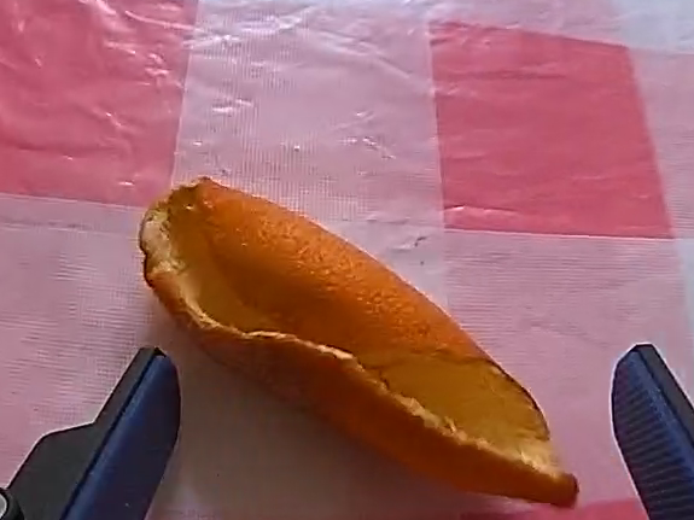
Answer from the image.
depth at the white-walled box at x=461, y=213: not in view
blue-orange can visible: no
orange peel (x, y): x=347, y=336
